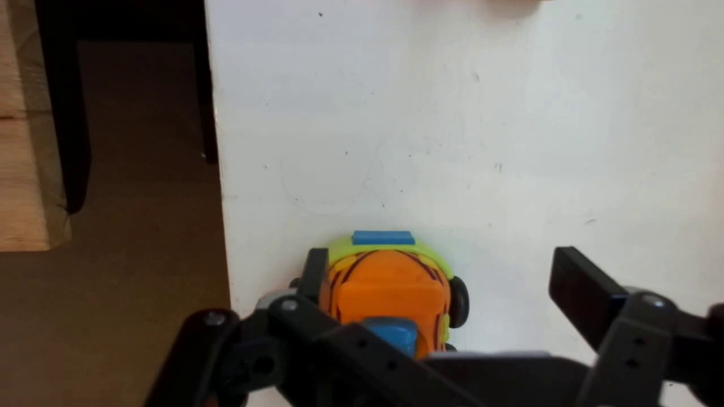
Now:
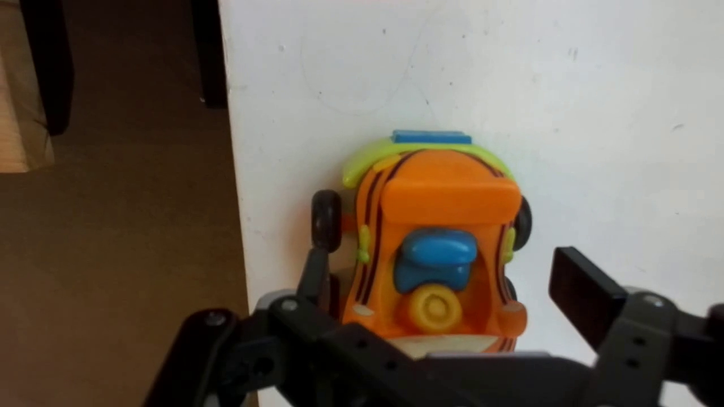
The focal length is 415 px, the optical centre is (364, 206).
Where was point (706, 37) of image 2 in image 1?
[603, 153]
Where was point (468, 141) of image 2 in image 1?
[412, 242]
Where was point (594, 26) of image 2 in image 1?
[513, 146]
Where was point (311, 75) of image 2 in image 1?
[289, 186]
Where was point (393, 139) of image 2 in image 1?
[353, 240]
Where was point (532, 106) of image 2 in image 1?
[468, 207]
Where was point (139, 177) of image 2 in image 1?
[141, 228]
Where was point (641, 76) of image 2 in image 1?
[555, 183]
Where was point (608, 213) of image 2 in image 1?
[539, 291]
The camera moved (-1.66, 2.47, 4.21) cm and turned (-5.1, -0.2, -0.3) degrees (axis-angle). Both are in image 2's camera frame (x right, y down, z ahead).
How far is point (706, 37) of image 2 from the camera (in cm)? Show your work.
Match in image 1: (603, 153)
Lens distortion: small
Without the rotation = (603, 153) rotated by (5.1, 0.2, 0.3) degrees = (609, 116)
Shift in x = 609 − 706 = -97 px
Pixels from centre = 609 − 364 = 245 px
Depth = (focal length × move right − pixels from centre × move ahead) ÷ shift = (415 × (-1.66) − 245 × 4.21) ÷ (-97) = (-688.9 − 1031.45) ÷ (-97) = -1720.35 ÷ (-97) = 17.7 cm
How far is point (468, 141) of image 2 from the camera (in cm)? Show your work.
Match in image 1: (412, 242)
Lens distortion: small
Without the rotation = (412, 242) rotated by (5.1, 0.2, 0.3) degrees = (413, 205)
Shift in y = 205 − 141 = 64 px
Pixels from centre = 205 − 206 = -1 px
Depth = (focal length × move down − pixels from centre × move ahead) ÷ shift = (415 × 2.47 − (-1) × 4.21) ÷ 64 = (1025.05 − (-4.21)) ÷ 64 = 1029.26 ÷ 64 = 16.1 cm
